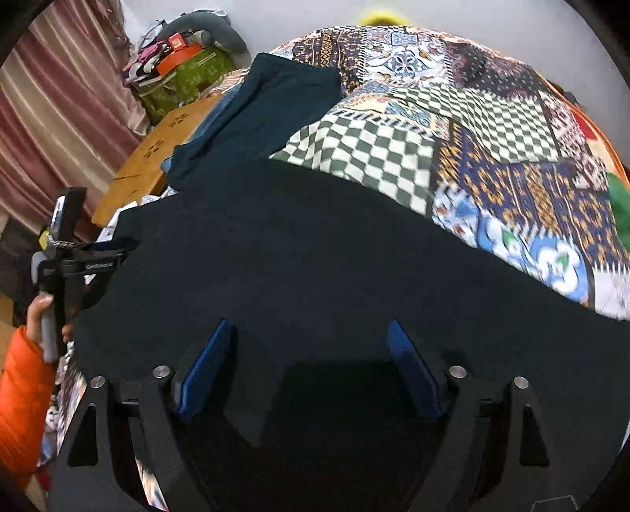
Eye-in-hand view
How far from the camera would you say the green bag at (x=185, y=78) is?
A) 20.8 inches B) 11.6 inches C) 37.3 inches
C
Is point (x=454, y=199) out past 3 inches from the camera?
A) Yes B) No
A
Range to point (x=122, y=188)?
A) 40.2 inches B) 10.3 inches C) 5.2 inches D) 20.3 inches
D
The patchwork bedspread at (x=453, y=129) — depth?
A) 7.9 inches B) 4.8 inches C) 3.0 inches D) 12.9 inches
A
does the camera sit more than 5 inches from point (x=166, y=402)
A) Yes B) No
B
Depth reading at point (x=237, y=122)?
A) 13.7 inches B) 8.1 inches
A
